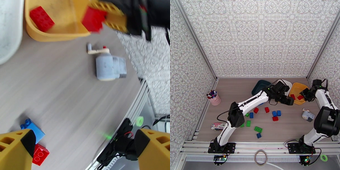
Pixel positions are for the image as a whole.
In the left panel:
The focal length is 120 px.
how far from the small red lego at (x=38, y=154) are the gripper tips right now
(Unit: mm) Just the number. 186
